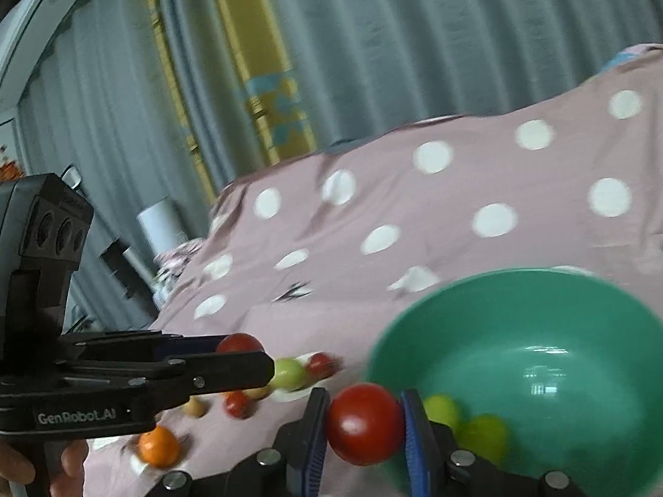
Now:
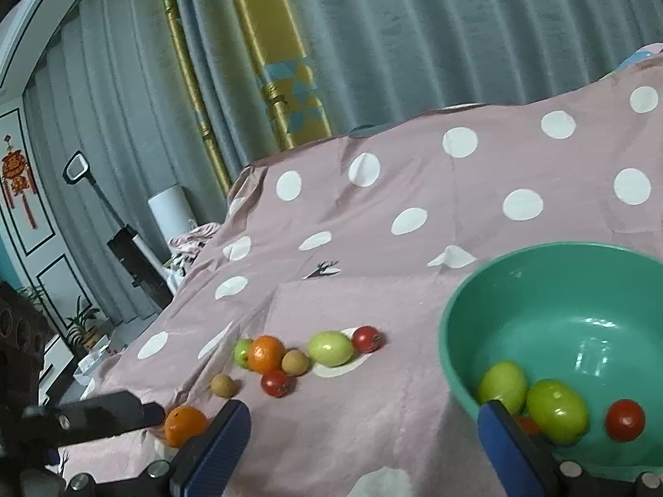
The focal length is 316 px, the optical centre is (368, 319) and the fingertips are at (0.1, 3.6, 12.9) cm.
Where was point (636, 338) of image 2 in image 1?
[591, 366]
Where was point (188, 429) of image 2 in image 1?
[158, 447]
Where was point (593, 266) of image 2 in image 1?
[546, 292]
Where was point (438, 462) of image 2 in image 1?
[362, 490]
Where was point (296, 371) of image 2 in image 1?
[256, 395]
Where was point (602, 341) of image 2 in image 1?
[553, 369]
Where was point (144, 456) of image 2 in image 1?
[122, 470]
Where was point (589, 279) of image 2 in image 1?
[541, 305]
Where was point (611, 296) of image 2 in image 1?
[565, 322]
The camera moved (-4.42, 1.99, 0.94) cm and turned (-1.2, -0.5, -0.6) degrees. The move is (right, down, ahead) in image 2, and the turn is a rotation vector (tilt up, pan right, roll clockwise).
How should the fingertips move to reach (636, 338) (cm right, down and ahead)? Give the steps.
Same point in image 1: (591, 366)
Lens distortion: too large to triangulate
Estimated depth ≈ 19.4 cm
Right of the camera ≈ 22.6 cm
Down from the camera ≈ 1.6 cm
Offset = (right, down, depth) − fingertips = (22.6, 1.6, 19.4) − (0.1, 3.6, 12.9) = (22.5, -2.0, 6.5) cm
Between the fingers? no
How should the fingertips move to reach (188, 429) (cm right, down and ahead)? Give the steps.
Same point in image 1: (158, 447)
Lens distortion: too large to triangulate
Estimated depth ≈ 24.2 cm
Right of the camera ≈ -16.5 cm
Down from the camera ≈ 10.1 cm
Offset = (right, down, depth) − fingertips = (-16.5, 10.1, 24.2) − (0.1, 3.6, 12.9) = (-16.6, 6.5, 11.3) cm
Between the fingers? no
